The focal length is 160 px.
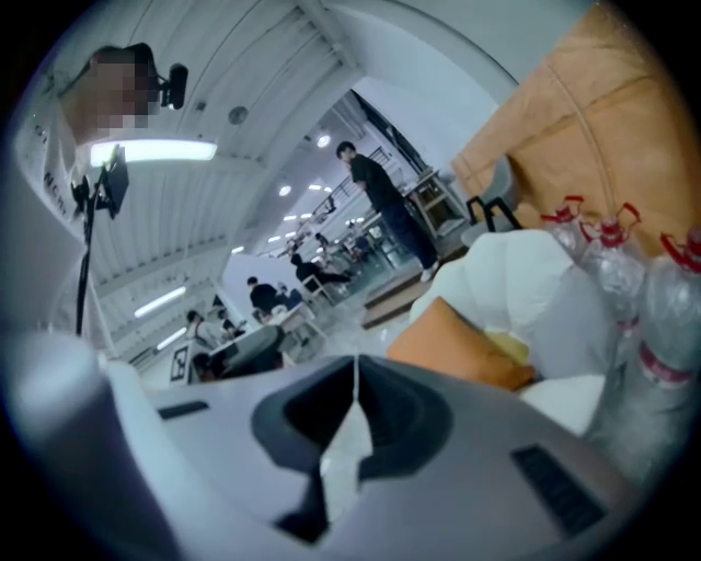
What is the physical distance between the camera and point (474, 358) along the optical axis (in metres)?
0.35

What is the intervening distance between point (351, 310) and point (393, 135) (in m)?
4.86

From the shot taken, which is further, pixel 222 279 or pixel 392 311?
pixel 222 279

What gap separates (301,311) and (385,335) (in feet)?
3.96

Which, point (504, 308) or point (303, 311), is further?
point (303, 311)

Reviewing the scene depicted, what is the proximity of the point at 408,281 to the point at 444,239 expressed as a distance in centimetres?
73.8

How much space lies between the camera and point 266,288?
2930mm

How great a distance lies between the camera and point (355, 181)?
1489mm

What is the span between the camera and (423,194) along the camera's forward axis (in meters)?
2.26

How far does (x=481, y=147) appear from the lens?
806 millimetres

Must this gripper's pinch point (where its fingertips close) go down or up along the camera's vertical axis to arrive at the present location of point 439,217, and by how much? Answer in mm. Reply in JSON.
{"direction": "up", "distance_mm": 1144}

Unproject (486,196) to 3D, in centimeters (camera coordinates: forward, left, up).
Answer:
(94.6, -96.2, 58.2)

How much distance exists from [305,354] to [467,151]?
3.43 m

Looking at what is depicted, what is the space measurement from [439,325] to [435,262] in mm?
1245

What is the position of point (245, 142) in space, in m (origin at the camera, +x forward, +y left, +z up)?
(1.566, 1.422, 1.739)

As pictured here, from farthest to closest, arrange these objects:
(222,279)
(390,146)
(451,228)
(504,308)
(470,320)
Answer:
(390,146) > (222,279) > (451,228) > (470,320) > (504,308)

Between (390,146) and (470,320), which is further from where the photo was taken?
(390,146)

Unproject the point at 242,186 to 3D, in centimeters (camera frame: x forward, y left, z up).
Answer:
(220.8, 184.5, 147.0)

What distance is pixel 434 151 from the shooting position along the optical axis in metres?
1.79

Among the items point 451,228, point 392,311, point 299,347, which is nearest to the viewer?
point 392,311

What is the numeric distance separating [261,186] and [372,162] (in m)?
1.91

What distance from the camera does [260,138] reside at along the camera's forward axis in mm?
1657

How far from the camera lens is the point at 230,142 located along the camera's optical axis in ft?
4.58

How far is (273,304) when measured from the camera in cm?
293.5

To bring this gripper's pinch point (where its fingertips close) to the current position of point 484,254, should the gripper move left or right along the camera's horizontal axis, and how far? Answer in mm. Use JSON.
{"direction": "right", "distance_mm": 501}

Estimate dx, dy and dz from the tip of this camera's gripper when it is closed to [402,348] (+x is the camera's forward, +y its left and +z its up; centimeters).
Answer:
(53.3, -20.4, -25.0)

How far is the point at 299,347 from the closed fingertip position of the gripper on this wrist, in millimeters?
3573
